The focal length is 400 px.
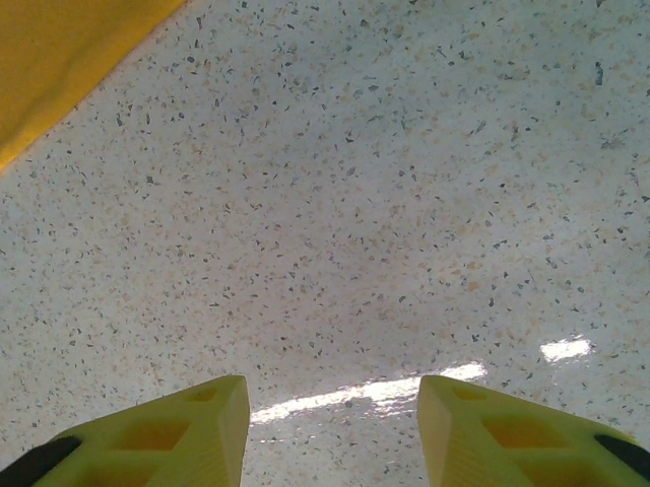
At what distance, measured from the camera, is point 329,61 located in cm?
16.0

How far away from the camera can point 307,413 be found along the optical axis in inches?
7.67

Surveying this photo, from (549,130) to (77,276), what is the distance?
235mm

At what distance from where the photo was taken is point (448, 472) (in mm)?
72

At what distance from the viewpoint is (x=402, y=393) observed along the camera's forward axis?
0.18 meters

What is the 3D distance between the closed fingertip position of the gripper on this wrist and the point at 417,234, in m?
0.09

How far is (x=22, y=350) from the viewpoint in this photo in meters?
0.23

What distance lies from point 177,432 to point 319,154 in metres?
0.12

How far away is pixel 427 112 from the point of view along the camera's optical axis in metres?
0.15

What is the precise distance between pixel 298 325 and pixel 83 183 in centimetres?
13.1

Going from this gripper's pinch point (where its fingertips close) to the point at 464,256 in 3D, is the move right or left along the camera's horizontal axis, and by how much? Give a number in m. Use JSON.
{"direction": "right", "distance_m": 0.055}

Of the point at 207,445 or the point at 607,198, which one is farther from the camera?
the point at 607,198

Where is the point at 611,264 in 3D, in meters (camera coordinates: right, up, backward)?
(0.109, -0.006, -0.150)

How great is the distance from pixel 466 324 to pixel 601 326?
51 millimetres

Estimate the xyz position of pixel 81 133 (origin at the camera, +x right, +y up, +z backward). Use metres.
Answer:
(-0.121, 0.057, -0.195)

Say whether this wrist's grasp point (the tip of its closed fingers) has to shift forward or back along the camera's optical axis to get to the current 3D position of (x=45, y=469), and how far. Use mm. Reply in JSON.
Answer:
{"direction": "back", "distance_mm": 37}

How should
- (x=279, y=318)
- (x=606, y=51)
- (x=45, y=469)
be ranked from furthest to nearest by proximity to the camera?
(x=279, y=318) > (x=606, y=51) > (x=45, y=469)

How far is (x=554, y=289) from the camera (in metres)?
0.16

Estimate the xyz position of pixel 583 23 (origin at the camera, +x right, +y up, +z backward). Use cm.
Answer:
(9.0, 7.8, -13.7)

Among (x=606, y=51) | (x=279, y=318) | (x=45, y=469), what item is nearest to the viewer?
(x=45, y=469)

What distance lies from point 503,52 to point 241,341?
168 mm

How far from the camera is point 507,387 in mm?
169

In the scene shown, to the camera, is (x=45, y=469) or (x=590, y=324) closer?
(x=45, y=469)

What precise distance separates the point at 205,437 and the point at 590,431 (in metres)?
0.06

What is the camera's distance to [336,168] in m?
0.17

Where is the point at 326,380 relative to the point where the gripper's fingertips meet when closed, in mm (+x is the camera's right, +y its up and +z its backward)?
(-1, -29, -96)
